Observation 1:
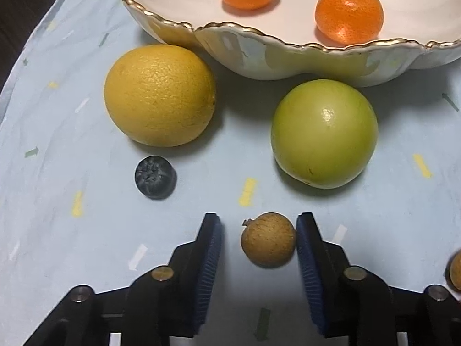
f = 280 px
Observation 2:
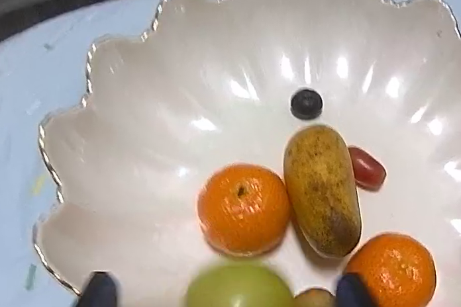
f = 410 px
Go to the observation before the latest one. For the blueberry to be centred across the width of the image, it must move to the right.
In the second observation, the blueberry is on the right.
